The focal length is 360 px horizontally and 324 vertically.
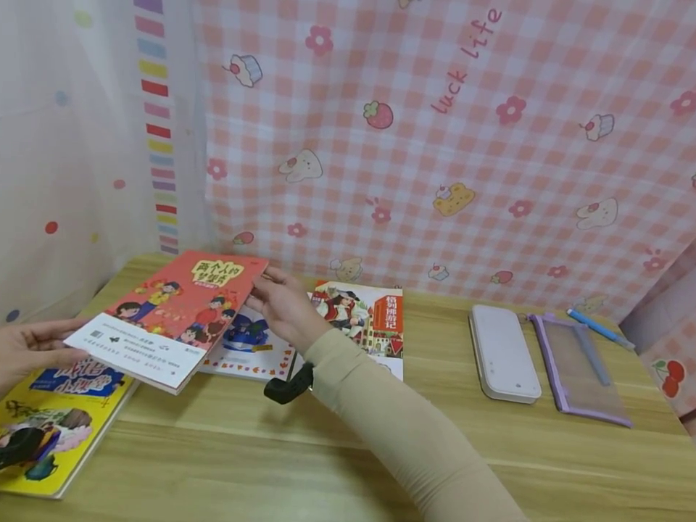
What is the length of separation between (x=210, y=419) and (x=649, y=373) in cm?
74.2

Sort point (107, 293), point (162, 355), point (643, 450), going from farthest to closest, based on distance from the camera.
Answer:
point (107, 293) > point (643, 450) > point (162, 355)

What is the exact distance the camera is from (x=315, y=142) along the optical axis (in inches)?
21.94

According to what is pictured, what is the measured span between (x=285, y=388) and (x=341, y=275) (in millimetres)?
335

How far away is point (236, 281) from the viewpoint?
0.55m

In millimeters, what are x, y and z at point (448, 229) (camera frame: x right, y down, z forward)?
(179, -63, 638)

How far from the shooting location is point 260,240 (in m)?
0.71

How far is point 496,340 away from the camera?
0.62 m

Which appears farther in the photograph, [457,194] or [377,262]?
[377,262]

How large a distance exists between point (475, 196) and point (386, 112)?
0.682 feet

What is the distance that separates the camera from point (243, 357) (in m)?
0.57

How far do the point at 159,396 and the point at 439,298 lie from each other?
0.52 m

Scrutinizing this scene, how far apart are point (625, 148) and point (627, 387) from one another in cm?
44.3

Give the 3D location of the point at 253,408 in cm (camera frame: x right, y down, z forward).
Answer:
(-13.1, 22.9, 51.3)

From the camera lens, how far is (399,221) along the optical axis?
25.32 inches

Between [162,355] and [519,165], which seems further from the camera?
[519,165]

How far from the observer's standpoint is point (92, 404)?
47.8cm

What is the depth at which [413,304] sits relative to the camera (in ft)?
2.39

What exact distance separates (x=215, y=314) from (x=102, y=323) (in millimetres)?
140

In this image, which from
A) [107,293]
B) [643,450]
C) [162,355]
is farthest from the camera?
[107,293]

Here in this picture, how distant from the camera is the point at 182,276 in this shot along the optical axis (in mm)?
577

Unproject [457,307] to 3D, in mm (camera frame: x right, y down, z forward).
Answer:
(225, 107, 735)

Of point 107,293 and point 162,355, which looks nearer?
point 162,355
